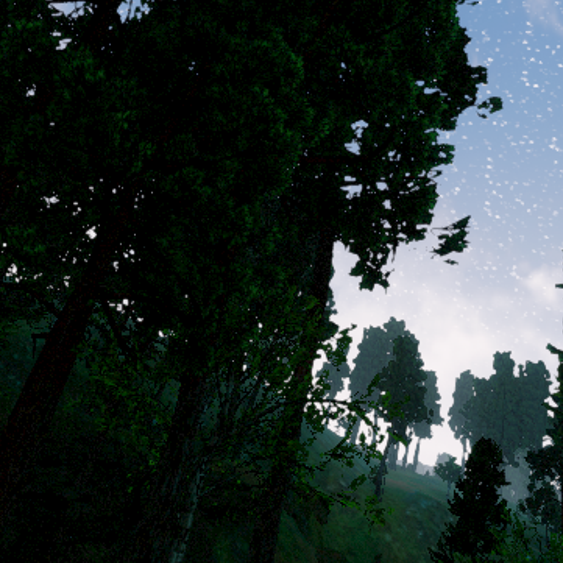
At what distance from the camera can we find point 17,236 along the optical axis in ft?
30.2

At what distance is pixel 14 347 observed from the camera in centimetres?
5630

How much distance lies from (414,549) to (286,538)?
34.0 metres

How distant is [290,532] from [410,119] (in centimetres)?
3937

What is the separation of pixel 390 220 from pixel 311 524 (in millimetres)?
44596

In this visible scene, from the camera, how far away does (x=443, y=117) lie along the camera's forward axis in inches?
1382

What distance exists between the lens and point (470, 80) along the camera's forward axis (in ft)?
101

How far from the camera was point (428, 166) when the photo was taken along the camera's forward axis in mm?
22693

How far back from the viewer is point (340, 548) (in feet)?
218

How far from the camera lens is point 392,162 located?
2273 cm

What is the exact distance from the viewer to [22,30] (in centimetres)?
812

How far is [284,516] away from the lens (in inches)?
1949

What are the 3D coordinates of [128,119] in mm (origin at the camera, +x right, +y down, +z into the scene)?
(-3242, -3477, 9835)

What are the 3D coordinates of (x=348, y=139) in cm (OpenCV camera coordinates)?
(281, -627, 2115)

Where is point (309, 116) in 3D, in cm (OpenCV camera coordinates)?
(71, -441, 1266)
